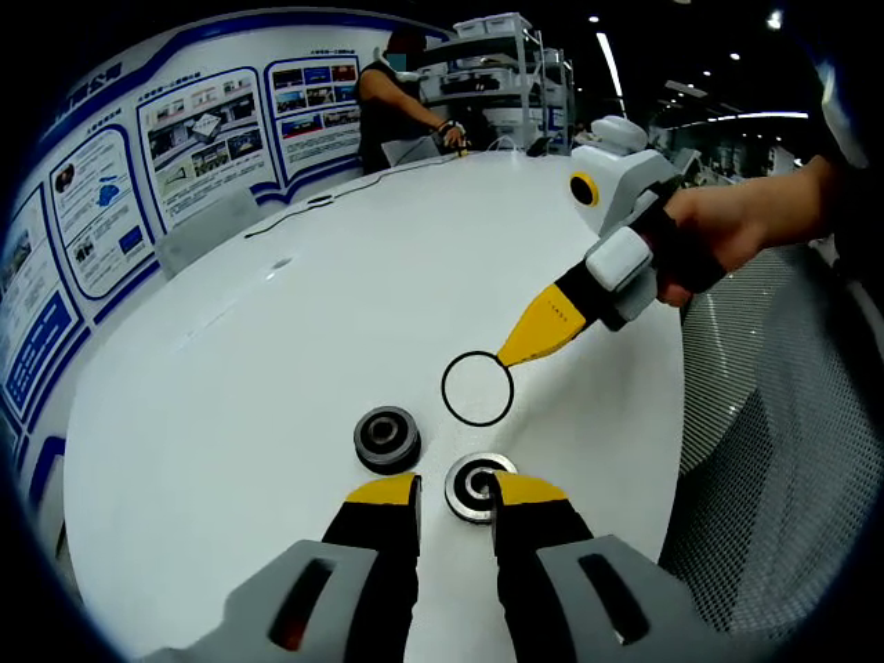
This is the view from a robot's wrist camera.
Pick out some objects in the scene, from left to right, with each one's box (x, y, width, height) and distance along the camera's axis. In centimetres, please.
- black metal bearing: [354, 406, 67, 69]; 16.8 cm
- black metal bearing: [445, 453, 72, 70]; 14.0 cm

